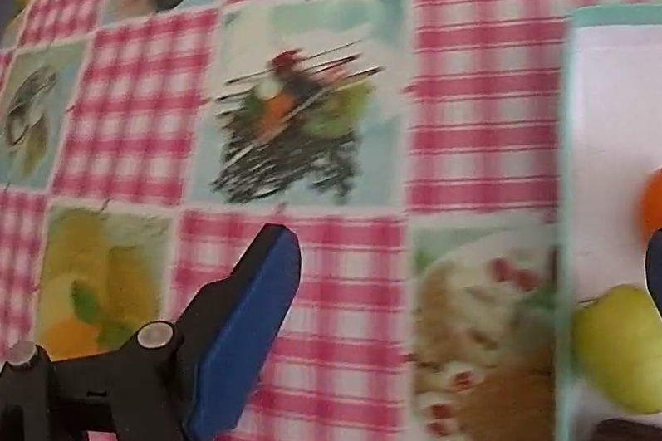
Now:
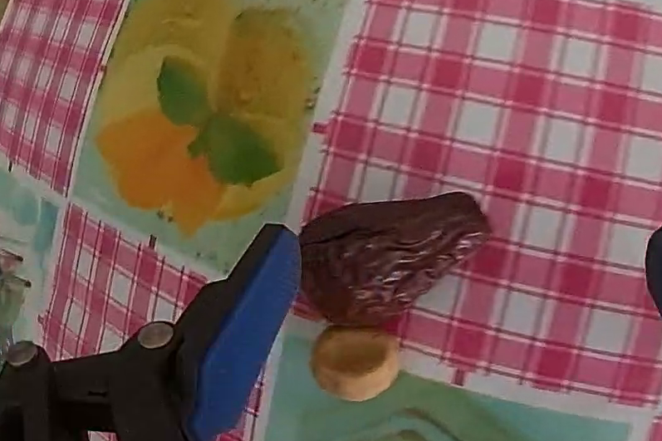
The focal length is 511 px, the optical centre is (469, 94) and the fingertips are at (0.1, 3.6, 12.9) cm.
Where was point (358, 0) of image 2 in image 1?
[174, 236]
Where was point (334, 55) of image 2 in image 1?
[165, 275]
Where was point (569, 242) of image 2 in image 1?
[315, 384]
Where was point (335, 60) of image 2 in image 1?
[165, 278]
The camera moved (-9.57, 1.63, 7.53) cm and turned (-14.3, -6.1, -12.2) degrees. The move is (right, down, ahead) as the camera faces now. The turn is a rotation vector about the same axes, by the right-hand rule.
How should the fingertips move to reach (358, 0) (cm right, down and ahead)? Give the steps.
Same point in image 1: (174, 236)
Lens distortion: too large to triangulate
Depth by eye ≈ 17.5 cm
Right of the camera = (x − centre x) × depth / focal length = (358 − 469) × 17.5 / 511 = -3.8 cm
Down from the camera = (y − centre y) × depth / focal length = (0 − 94) × 17.5 / 511 = -3.2 cm
Offset = (right, down, depth) − fingertips = (-3.8, -3.2, 17.5) − (0.1, 3.6, 12.9) = (-3.9, -6.8, 4.6) cm
Between the fingers? no
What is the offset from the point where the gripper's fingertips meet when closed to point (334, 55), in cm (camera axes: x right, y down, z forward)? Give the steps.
Same point in image 1: (165, 275)
Lens distortion: too large to triangulate
Depth by eye ≈ 17.1 cm
Right of the camera = (x − centre x) × depth / focal length = (334 − 469) × 17.1 / 511 = -4.5 cm
Down from the camera = (y − centre y) × depth / focal length = (55 − 94) × 17.1 / 511 = -1.3 cm
Offset = (right, down, depth) − fingertips = (-4.5, -1.3, 17.1) − (0.1, 3.6, 12.9) = (-4.6, -4.9, 4.2) cm
Between the fingers? no
